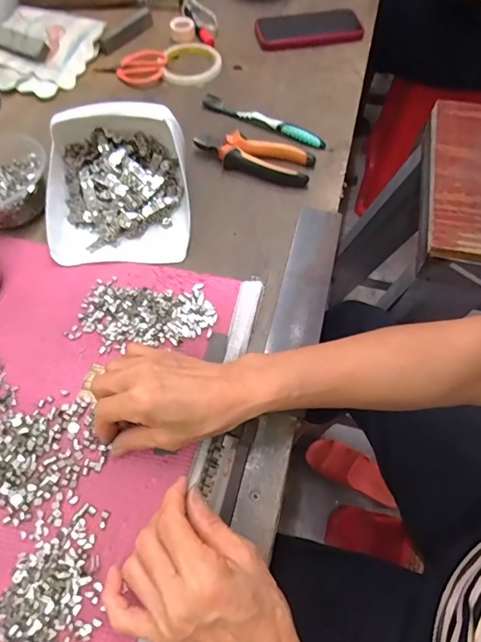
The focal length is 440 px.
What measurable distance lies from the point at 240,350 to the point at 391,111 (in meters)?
1.155

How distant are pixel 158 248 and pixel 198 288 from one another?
0.079 meters

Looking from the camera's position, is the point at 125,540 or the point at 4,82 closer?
the point at 125,540

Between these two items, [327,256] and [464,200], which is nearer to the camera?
[327,256]

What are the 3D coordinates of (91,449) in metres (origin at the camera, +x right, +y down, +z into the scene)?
(-0.126, 0.108, 0.369)

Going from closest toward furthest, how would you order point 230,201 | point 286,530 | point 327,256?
1. point 327,256
2. point 230,201
3. point 286,530

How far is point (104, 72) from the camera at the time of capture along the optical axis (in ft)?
2.161

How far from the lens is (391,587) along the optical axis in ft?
1.724

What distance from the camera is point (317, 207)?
1.721ft

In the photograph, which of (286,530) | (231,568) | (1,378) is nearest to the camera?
(231,568)

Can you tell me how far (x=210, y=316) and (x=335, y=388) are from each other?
150 millimetres

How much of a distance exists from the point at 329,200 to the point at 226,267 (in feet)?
0.520

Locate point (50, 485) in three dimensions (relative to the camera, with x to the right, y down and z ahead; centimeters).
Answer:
(-15.4, 13.3, 35.4)

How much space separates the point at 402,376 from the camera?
33.8 centimetres

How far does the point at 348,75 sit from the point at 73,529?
678mm

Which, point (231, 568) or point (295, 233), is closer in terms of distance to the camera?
point (231, 568)

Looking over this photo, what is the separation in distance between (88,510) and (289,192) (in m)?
0.401

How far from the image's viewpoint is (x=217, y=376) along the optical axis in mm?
335

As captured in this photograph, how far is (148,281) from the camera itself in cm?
45.6

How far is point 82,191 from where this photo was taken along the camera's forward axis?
1.609ft

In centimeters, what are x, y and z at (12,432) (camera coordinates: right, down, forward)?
(-19.6, 9.6, 37.5)

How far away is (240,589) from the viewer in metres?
0.266

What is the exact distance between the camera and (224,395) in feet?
1.067
